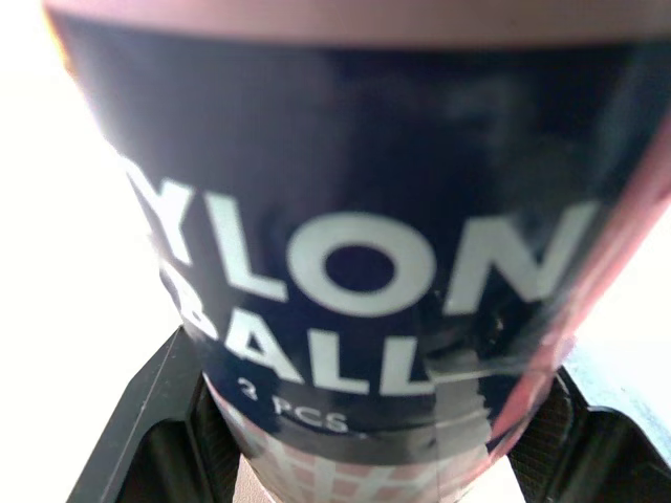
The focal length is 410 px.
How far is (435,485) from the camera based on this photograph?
63mm

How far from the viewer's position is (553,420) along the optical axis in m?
0.062

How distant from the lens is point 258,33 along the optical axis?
0.033 metres

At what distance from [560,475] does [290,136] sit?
0.065m

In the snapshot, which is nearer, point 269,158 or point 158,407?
point 269,158

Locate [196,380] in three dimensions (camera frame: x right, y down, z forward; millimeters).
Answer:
(-22, 20, 63)

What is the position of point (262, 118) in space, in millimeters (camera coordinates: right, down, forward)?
(-7, -11, 36)

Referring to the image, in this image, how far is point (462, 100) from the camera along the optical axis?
0.035 meters

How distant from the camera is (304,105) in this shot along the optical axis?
35 mm

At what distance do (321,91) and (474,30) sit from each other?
1.3 centimetres

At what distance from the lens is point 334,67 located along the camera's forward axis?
0.034m

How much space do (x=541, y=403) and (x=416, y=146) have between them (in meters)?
0.049

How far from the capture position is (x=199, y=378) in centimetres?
6.4

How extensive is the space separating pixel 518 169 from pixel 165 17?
0.112 ft

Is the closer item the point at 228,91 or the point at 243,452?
the point at 228,91

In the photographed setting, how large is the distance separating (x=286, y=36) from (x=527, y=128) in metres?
0.022

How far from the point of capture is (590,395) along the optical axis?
0.190ft

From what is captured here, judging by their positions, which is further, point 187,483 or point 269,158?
point 187,483

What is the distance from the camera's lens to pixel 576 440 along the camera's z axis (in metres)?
0.060

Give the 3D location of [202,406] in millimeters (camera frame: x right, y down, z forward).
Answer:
(-20, 24, 62)
